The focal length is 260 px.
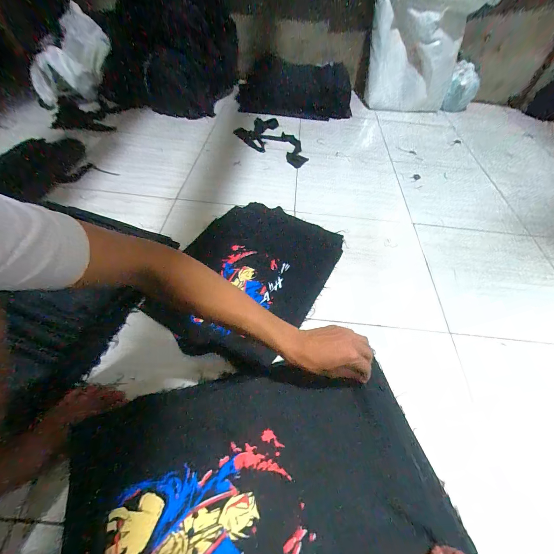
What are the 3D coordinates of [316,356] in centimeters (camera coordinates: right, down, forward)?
(6.0, 12.1, 40.2)

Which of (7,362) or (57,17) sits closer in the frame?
(7,362)

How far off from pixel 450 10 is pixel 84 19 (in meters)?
1.641

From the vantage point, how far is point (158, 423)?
1.715 feet

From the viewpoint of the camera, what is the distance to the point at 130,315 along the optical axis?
0.615 m

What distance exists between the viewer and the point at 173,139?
1112 millimetres

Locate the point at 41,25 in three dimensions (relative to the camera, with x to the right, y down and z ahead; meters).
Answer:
(-0.901, -0.963, 1.012)

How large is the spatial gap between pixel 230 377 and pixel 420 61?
6.008 ft

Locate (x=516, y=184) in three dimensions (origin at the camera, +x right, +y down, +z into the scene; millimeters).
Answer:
(1035, -400, 1142)

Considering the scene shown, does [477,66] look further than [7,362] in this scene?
Yes

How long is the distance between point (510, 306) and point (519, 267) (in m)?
0.159

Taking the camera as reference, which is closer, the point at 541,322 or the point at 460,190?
the point at 541,322

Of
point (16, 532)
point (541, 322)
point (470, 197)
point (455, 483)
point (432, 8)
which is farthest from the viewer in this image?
point (432, 8)

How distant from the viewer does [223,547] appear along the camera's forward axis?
0.335 metres

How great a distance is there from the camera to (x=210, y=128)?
1164 millimetres

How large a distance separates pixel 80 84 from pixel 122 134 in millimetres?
226

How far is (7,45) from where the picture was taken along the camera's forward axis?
1.089 metres

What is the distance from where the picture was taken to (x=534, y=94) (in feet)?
5.110

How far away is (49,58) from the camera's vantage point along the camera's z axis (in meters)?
1.049

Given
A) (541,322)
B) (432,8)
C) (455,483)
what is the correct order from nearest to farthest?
(455,483), (541,322), (432,8)

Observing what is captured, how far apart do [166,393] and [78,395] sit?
16.3cm

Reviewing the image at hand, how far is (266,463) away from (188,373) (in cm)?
25.2

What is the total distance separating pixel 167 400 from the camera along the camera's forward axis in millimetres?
531
